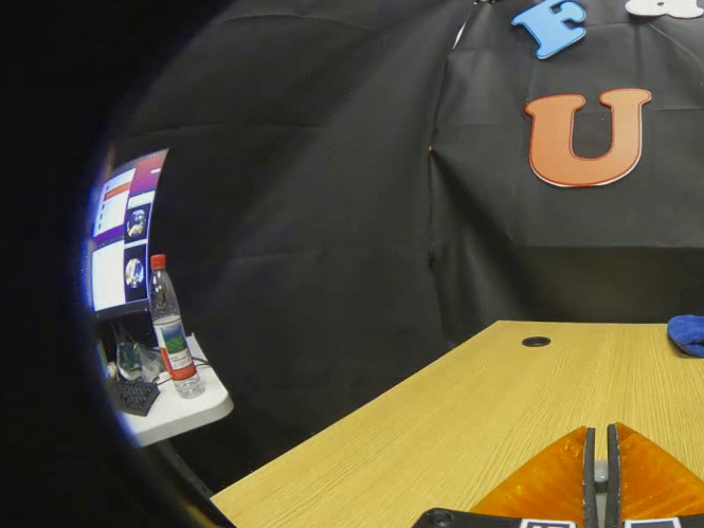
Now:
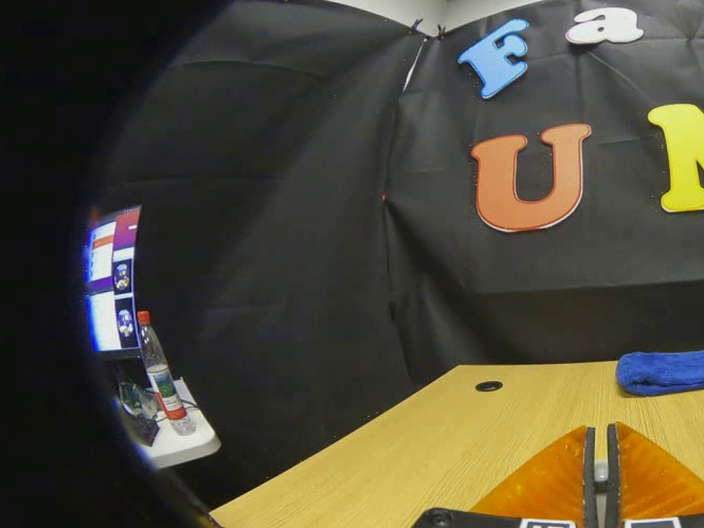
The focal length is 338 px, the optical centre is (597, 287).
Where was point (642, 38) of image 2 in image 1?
[702, 16]
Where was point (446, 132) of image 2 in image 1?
[498, 88]
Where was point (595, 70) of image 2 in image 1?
[655, 40]
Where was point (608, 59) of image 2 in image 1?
[668, 32]
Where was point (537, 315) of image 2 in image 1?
[586, 273]
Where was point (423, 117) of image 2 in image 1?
[475, 73]
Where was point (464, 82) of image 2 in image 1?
[518, 42]
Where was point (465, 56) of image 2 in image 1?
[519, 19]
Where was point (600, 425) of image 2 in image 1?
[662, 381]
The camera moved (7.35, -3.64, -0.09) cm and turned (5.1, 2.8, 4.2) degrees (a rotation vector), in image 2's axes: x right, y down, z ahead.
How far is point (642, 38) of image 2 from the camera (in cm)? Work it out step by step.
Same point in image 1: (702, 16)
Lens distortion: too large to triangulate
Estimated depth ~ 67.6 cm
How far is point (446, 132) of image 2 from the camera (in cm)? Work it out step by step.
Same point in image 1: (498, 88)
Lens distortion: too large to triangulate
Estimated depth ~ 77.9 cm
